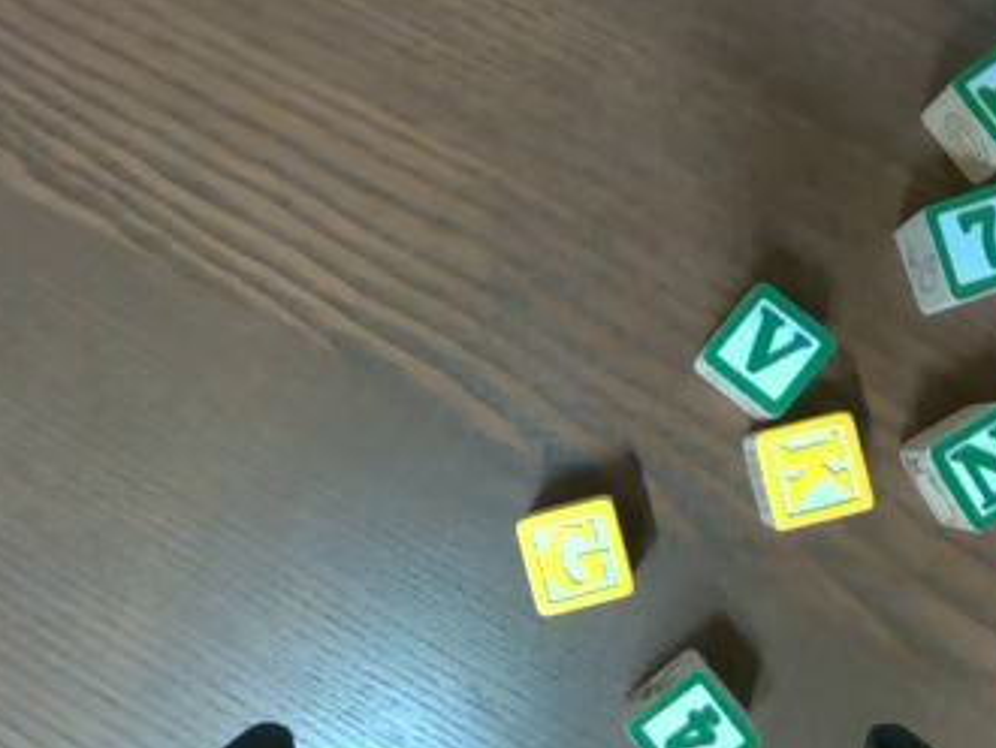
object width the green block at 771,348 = 31 mm.
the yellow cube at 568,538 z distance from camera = 295 mm.
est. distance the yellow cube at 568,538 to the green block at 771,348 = 83 mm.
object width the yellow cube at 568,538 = 30 mm.
